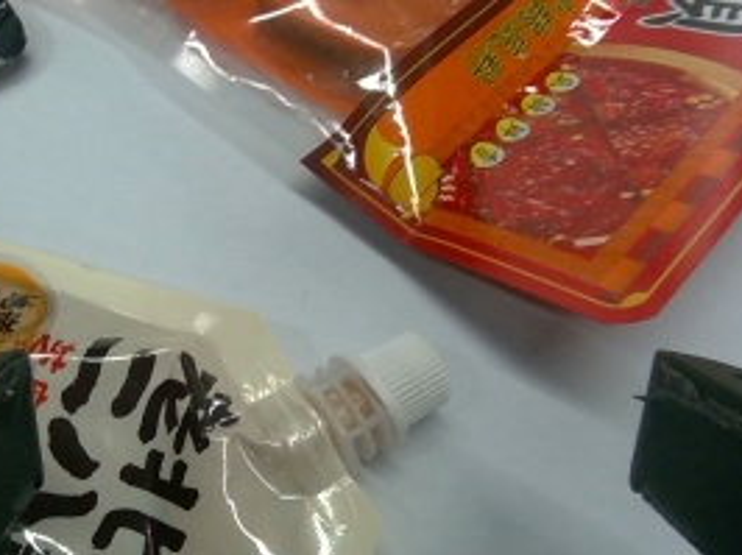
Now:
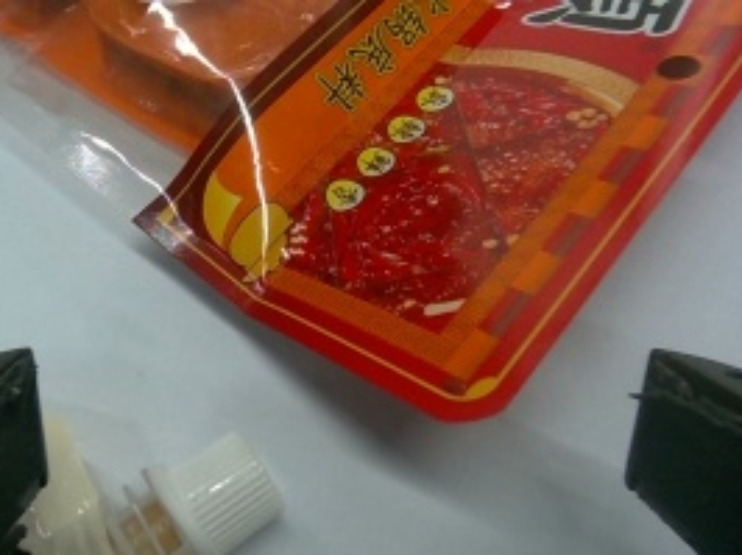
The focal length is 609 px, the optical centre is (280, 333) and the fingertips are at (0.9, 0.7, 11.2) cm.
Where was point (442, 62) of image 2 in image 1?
[567, 53]
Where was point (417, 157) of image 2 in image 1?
[550, 127]
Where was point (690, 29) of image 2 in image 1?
out of view
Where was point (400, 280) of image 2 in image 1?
[548, 220]
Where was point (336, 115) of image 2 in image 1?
[478, 88]
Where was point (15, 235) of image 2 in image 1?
[184, 170]
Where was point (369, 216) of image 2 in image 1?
[512, 171]
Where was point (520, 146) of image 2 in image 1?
[645, 121]
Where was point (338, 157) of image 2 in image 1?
[479, 124]
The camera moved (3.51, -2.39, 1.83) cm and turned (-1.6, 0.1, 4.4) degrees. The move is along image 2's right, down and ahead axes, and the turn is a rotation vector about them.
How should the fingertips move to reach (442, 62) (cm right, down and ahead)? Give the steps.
In image 1: (567, 53)
Lens distortion: small
With the camera's turn undone = (567, 53) rotated by (1.6, -0.1, -4.4) degrees = (546, 11)
Parallax in x = 546 - 442 = 104 px
Pixels from centre = 546 - 280 = 266 px
Depth = (focal length * move right - pixels from centre * move ahead) / parallax = (609 * 3.51 - 266 * 1.83) / 104 = (2137.59 - 486.78) / 104 = 1650.81 / 104 = 15.9 cm
Right of the camera = (x - centre x) * depth / focal length = (442 - 280) * 15.9 / 609 = 4.2 cm
Down from the camera = (y - centre y) * depth / focal length = (62 - 333) * 15.9 / 609 = -7.1 cm
From the fingertips = (right, down, depth) - fingertips = (4.2, -7.1, 15.9) - (0.9, 0.7, 11.2) = (3.3, -7.8, 4.7) cm
Would the fingertips close on that exact spot? no
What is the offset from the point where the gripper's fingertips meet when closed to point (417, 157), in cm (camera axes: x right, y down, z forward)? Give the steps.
In image 1: (550, 127)
Lens distortion: small
With the camera's turn undone = (550, 127) rotated by (1.6, -0.1, -4.4) degrees = (534, 88)
Parallax in x = 534 - 417 = 117 px
Pixels from centre = 534 - 280 = 254 px
Depth = (focal length * move right - pixels from centre * move ahead) / parallax = (609 * 3.51 - 254 * 1.83) / 117 = (2137.59 - 464.82) / 117 = 1672.77 / 117 = 14.3 cm
Right of the camera = (x - centre x) * depth / focal length = (417 - 280) * 14.3 / 609 = 3.2 cm
Down from the camera = (y - centre y) * depth / focal length = (157 - 333) * 14.3 / 609 = -4.1 cm
From the fingertips = (right, down, depth) - fingertips = (3.2, -4.1, 14.3) - (0.9, 0.7, 11.2) = (2.3, -4.8, 3.1) cm
Would the fingertips close on that exact spot? no
